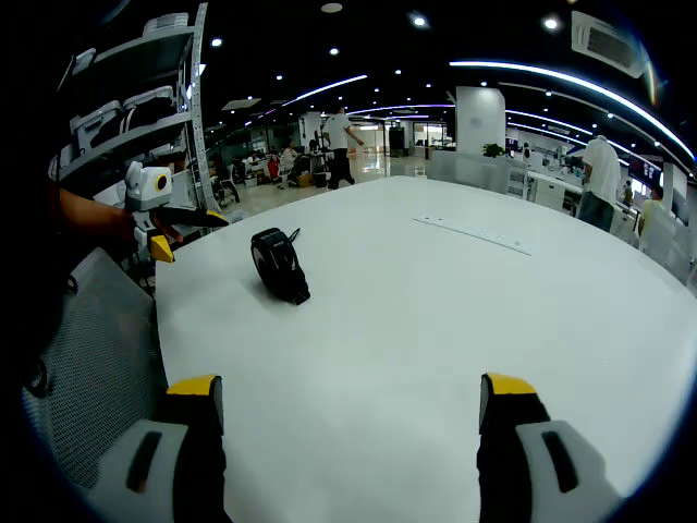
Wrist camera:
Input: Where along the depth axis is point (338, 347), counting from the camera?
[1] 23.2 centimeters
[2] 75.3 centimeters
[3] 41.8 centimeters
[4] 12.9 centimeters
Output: [1]
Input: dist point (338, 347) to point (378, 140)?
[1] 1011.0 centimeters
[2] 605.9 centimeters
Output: [2]
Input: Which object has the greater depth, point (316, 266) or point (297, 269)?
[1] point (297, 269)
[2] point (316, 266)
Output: [2]
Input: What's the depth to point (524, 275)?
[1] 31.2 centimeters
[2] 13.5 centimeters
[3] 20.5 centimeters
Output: [1]
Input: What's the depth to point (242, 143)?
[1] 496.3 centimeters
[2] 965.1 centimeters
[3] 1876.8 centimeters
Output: [1]
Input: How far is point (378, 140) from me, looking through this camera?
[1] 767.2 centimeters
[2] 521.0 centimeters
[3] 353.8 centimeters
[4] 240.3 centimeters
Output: [2]
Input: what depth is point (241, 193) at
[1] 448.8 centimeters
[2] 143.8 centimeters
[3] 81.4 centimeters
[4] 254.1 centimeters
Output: [1]
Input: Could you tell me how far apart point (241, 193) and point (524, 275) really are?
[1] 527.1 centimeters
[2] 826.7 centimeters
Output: [1]
